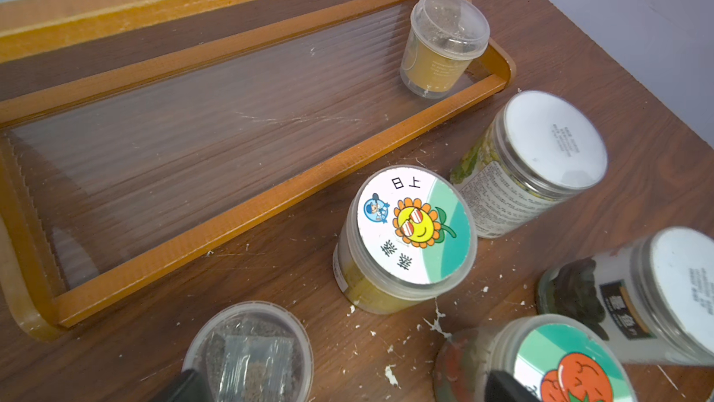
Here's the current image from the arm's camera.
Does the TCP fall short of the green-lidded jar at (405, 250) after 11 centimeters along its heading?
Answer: Nope
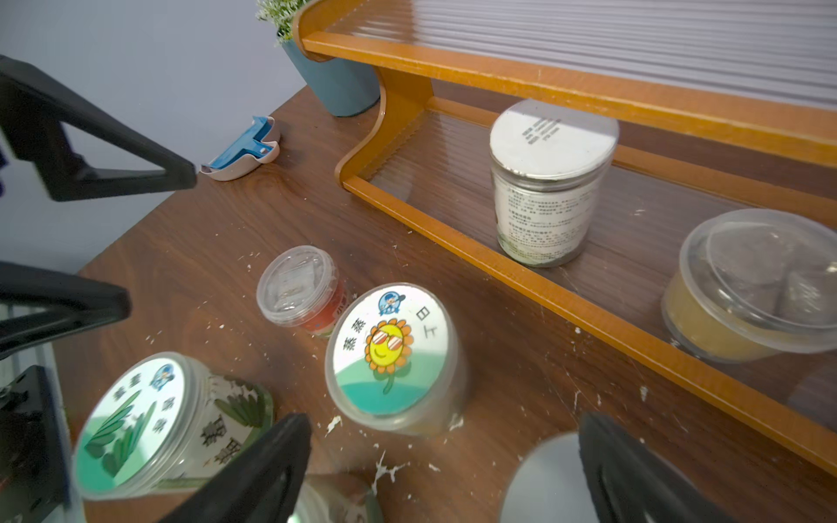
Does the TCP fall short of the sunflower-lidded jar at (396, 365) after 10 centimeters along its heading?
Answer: Nope
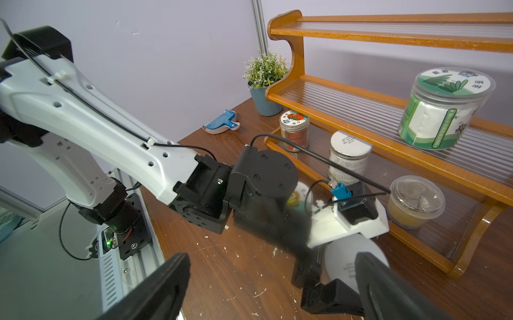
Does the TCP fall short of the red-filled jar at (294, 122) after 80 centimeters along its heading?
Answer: Nope
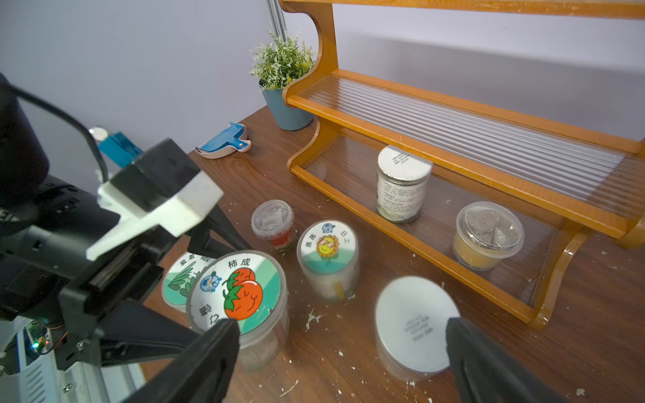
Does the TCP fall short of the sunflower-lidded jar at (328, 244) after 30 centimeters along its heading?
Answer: Nope
